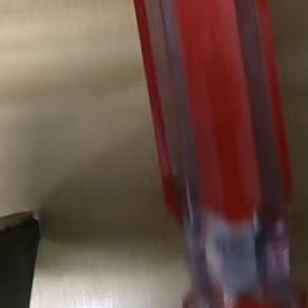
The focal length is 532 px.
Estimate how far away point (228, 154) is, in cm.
8.4
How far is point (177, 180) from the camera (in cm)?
8.6
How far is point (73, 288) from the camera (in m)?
0.107
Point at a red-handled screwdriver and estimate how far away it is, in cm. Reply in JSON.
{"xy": [207, 102], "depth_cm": 8.2}
